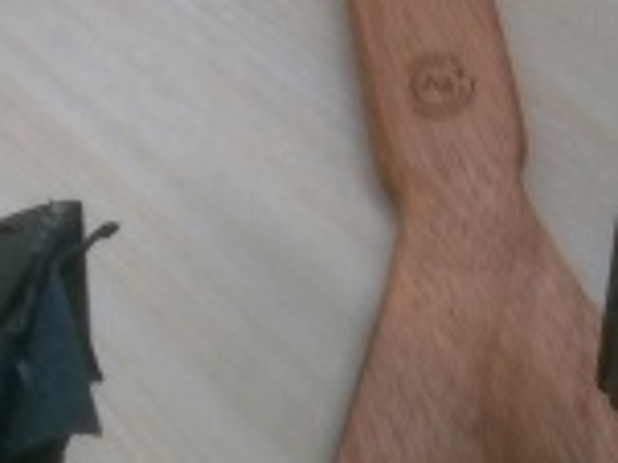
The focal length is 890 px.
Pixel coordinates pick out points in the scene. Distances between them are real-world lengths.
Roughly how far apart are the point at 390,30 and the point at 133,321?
0.213 feet

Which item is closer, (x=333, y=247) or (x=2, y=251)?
(x=2, y=251)

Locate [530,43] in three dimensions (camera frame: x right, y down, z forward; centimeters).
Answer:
(3.9, -3.3, 15.8)

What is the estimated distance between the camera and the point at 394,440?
0.131 metres

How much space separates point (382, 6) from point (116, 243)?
6.1 centimetres

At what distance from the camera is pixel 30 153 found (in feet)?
0.509

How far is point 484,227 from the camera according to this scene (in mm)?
140

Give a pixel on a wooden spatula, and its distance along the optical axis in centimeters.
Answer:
[464,387], 13.2 centimeters

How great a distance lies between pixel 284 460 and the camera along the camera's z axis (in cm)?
13.5

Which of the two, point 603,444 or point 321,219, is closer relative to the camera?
point 603,444

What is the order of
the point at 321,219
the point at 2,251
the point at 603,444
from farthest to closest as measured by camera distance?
the point at 321,219 → the point at 603,444 → the point at 2,251

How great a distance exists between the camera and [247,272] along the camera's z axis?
14.6 cm

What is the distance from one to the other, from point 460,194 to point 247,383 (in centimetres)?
4.5

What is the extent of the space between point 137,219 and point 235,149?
0.021 metres

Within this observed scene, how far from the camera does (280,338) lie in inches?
5.58

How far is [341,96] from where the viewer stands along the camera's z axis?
0.513 ft

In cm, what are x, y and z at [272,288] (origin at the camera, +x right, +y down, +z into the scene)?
(-0.6, 0.9, 14.5)

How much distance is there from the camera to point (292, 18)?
16.2 centimetres
